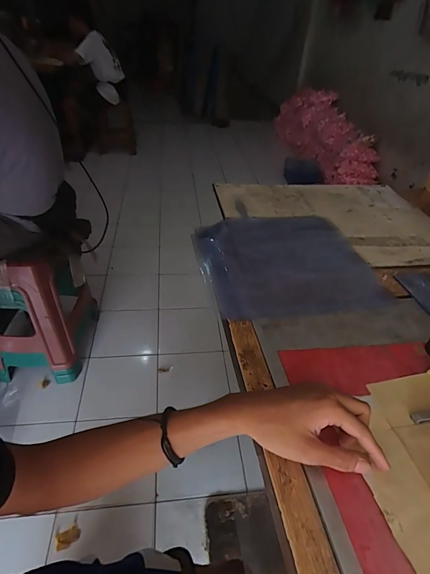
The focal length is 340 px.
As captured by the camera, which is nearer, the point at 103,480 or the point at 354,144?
the point at 103,480

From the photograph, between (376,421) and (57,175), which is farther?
(57,175)

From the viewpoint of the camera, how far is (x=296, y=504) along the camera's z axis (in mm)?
302

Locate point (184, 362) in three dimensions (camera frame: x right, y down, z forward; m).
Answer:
(-0.137, 0.336, 1.500)

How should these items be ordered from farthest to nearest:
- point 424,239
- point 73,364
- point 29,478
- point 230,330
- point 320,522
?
point 73,364
point 424,239
point 230,330
point 29,478
point 320,522

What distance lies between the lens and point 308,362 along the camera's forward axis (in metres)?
0.42

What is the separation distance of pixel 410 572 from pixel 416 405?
0.542ft

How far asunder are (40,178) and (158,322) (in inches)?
33.01

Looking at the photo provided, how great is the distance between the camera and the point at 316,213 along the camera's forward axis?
0.75 metres

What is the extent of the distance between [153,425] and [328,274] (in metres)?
0.37

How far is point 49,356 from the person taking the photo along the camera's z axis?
127.0cm

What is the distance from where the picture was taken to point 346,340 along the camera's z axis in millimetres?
458

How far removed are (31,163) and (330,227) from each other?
85.2 centimetres

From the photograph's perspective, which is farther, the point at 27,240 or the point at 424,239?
the point at 27,240

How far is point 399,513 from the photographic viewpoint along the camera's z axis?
296 millimetres

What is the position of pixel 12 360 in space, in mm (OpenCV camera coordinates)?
(-758, 274, 1258)

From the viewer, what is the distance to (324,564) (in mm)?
270

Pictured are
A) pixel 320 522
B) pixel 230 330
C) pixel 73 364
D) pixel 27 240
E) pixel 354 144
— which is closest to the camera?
pixel 320 522

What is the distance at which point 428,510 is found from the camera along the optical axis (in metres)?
0.30

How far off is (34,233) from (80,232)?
0.682 feet

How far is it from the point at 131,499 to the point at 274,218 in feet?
3.15

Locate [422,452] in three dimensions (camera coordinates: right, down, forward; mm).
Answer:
(212, 169, 342)

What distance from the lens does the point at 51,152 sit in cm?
101.2
